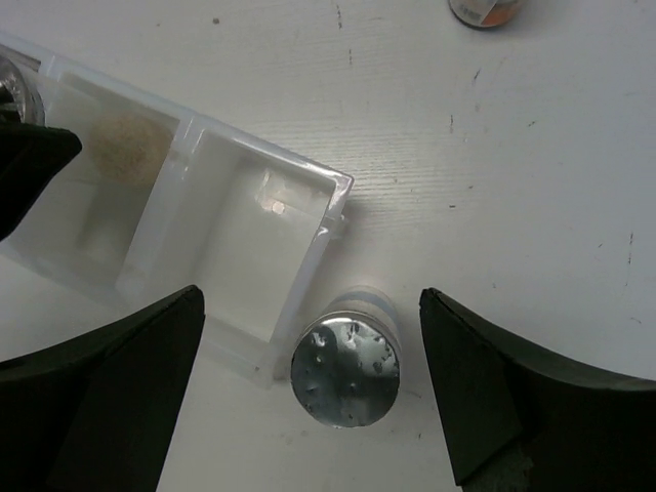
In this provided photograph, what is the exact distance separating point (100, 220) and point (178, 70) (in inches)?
6.19

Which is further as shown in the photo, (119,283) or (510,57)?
(510,57)

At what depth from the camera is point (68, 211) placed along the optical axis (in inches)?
13.64

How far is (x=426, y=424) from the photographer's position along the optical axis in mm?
341

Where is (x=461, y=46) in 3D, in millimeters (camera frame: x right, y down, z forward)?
(112, -172, 333)

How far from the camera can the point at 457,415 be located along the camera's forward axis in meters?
0.108

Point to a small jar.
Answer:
(483, 9)

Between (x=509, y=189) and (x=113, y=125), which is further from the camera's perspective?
(x=509, y=189)

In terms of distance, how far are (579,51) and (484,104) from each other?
84 millimetres

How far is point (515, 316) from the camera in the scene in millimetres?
330

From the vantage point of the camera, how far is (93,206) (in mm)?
368

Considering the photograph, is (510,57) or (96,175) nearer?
(510,57)

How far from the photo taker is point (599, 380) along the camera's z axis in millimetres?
67

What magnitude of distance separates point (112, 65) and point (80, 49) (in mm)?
37

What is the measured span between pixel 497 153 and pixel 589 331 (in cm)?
16.4

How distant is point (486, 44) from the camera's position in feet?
1.084

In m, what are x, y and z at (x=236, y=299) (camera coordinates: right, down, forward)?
(-0.082, 0.043, 0.359)

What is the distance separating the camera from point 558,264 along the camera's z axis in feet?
1.068
